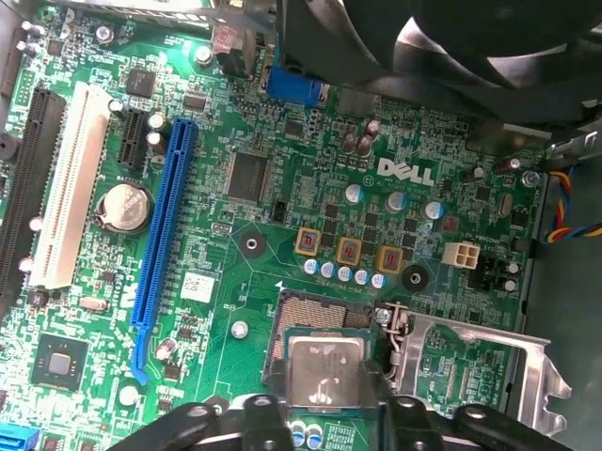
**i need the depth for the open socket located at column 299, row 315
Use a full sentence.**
The distance from the camera to the open socket located at column 299, row 315 is 164 millimeters.

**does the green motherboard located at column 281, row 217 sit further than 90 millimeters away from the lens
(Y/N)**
Y

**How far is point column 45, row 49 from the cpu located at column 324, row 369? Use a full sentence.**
The direct distance between point column 45, row 49 and the cpu located at column 324, row 369 works out to 188 millimeters.

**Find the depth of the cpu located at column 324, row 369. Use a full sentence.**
The cpu located at column 324, row 369 sits 150 millimeters from the camera.

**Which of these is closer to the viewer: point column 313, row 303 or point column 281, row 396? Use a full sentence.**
When point column 313, row 303 and point column 281, row 396 are compared by distance to the camera, the closer is point column 281, row 396.

